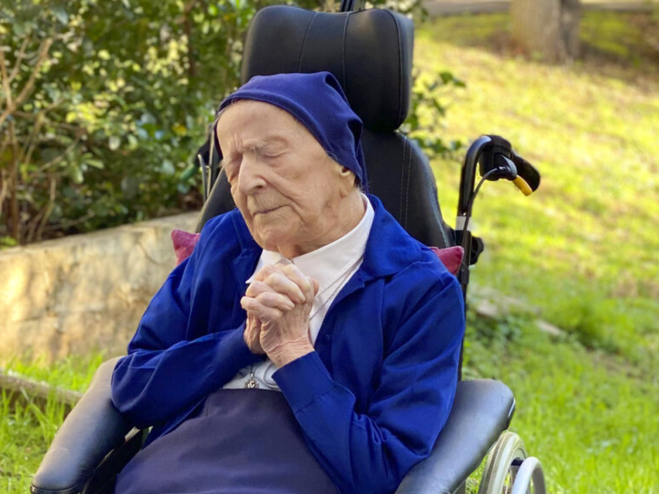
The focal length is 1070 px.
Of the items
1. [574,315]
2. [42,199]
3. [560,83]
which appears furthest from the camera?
[560,83]

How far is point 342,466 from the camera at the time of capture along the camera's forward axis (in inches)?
78.0

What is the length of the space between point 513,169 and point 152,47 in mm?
2979

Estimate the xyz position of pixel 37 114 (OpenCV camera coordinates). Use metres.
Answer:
(-1.23, -0.56, 4.49)

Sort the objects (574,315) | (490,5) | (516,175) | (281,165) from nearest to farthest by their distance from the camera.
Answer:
(281,165) → (516,175) → (574,315) → (490,5)

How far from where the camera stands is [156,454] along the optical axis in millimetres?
2157

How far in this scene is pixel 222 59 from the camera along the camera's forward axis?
5.10 metres

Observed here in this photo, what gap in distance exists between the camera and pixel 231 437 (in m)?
2.10

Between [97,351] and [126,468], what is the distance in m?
2.52

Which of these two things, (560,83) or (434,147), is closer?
(434,147)

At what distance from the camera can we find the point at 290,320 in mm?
2009

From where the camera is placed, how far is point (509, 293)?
687cm

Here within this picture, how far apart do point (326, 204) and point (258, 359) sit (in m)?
0.35

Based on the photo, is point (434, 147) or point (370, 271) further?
point (434, 147)

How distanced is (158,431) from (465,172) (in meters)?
0.98

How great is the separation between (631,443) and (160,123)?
2.51 metres

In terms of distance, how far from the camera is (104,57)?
503cm

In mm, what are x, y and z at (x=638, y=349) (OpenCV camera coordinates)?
(1769, 587, 6133)

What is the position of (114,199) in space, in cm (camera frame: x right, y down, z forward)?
(-100, -22, 494)

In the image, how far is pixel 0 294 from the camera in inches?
163

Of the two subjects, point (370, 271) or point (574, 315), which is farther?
point (574, 315)

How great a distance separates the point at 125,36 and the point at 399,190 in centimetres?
260

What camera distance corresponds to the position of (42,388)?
139 inches
